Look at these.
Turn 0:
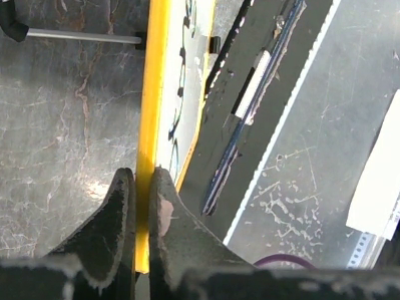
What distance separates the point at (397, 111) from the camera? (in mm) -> 678 mm
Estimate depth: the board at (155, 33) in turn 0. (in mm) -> 124 mm
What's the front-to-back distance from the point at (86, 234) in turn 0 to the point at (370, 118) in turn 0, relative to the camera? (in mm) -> 536 mm
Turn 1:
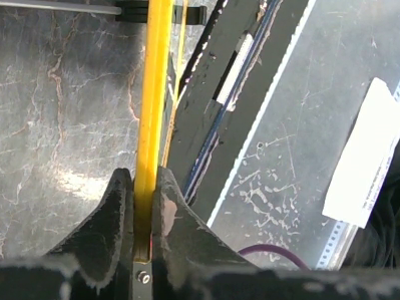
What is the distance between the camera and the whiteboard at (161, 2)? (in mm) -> 100 mm
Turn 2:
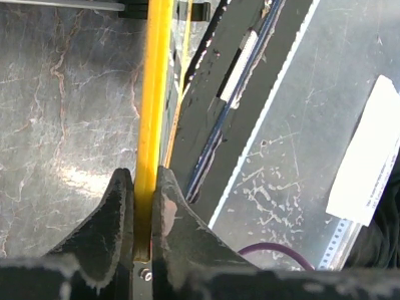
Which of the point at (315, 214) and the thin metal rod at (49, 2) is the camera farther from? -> the point at (315, 214)
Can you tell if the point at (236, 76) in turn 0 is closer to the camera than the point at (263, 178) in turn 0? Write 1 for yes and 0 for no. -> 1
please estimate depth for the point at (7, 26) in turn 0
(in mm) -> 242 mm
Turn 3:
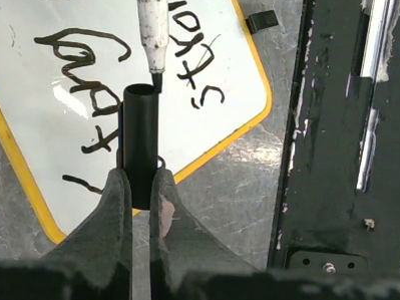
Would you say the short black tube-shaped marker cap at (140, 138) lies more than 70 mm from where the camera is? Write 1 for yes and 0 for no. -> 1
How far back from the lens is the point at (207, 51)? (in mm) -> 305 mm
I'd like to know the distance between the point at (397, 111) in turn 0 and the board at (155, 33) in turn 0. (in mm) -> 632 mm
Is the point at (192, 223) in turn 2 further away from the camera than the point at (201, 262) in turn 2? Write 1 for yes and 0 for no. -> 1
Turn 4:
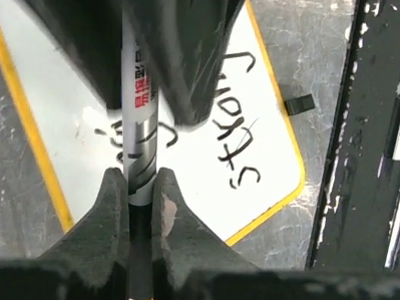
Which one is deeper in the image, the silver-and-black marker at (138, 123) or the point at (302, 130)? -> the point at (302, 130)
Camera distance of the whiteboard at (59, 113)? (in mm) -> 237 mm
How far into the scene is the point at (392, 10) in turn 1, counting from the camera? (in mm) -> 629 mm
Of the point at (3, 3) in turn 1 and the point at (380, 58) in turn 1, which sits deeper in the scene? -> the point at (380, 58) in turn 1
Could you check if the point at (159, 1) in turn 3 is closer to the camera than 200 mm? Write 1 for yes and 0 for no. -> 1
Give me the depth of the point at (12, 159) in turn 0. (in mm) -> 273 mm
